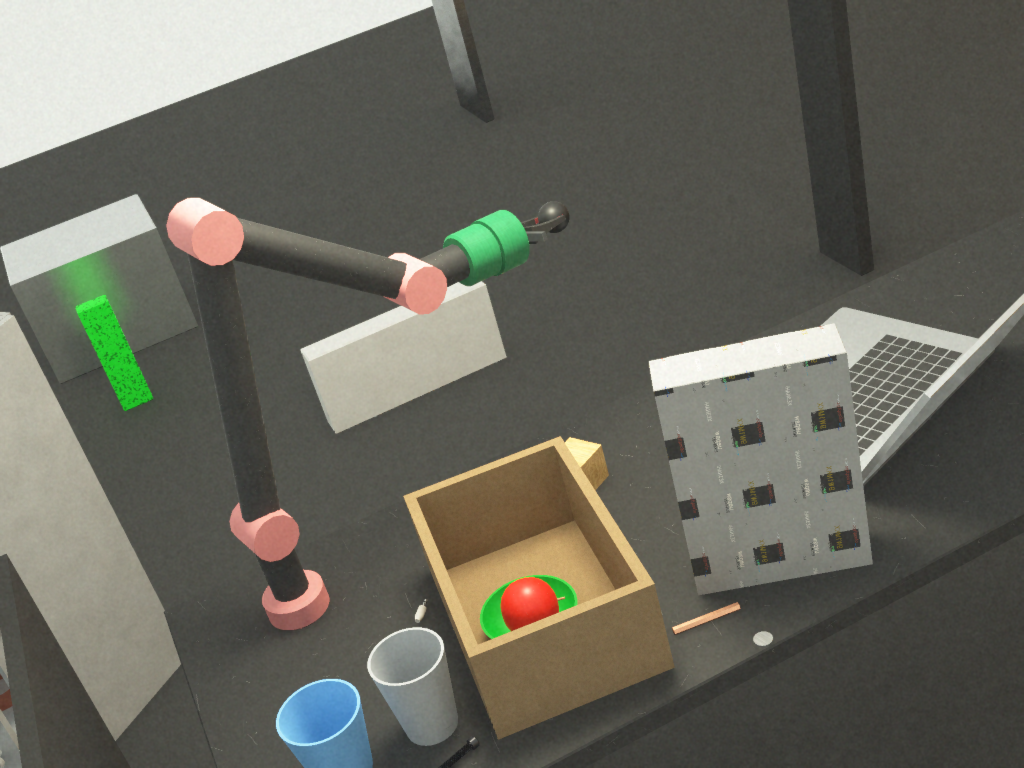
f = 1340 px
[request] From where the camera sits, does the cup @ x=421, y=696 lie nearer than point x=459, y=529? Format: JSON
[reply] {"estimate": true}
[request] Estimate depth: the coin @ x=763, y=639. Use feet. Format: JSON
[reply] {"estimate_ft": 4.6}
[request] I want the depth gap: how far behind point x=454, y=567 is point x=913, y=607? Use feet. Format: JSON
[reply] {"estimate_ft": 2.0}
